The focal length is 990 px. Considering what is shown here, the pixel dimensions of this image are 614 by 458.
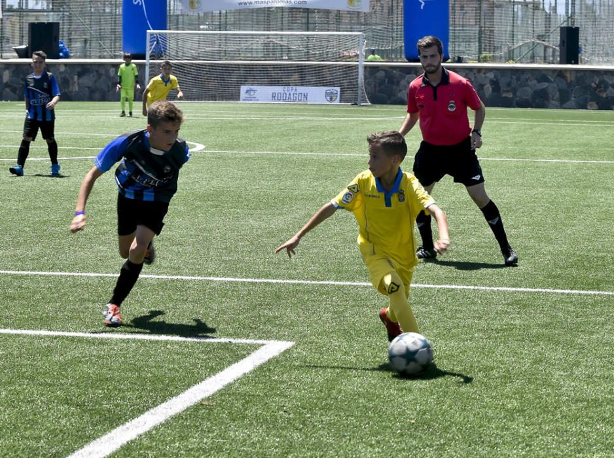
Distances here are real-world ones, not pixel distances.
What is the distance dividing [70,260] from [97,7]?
127ft

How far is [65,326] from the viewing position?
659 centimetres

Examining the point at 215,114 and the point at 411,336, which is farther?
the point at 215,114

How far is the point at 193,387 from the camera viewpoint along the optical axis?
5254 mm

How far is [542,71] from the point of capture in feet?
125

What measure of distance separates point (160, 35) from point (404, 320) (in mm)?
35967

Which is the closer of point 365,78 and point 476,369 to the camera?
point 476,369

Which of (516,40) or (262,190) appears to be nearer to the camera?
(262,190)

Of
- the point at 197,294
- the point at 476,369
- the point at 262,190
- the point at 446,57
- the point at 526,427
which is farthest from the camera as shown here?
the point at 446,57

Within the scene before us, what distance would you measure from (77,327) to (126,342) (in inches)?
20.7

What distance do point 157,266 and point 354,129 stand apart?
16.8 m

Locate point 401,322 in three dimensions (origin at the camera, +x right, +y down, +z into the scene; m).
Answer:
(0.56, 0.55, 5.82)

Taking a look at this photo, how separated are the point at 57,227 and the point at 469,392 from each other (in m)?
6.77

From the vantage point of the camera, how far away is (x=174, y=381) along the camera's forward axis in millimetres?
5367

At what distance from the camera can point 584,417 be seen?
4.80 m

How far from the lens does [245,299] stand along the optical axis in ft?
24.7

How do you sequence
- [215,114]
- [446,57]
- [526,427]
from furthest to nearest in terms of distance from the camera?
1. [446,57]
2. [215,114]
3. [526,427]

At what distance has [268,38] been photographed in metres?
41.9

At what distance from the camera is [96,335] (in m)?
6.39

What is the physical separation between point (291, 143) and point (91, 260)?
40.5 ft

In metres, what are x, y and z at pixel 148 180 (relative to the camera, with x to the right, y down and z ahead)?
(-1.11, -0.34, 6.91)

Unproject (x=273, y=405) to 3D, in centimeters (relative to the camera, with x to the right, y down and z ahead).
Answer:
(-17, 89, 494)

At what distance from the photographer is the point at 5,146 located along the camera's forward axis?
19906 millimetres
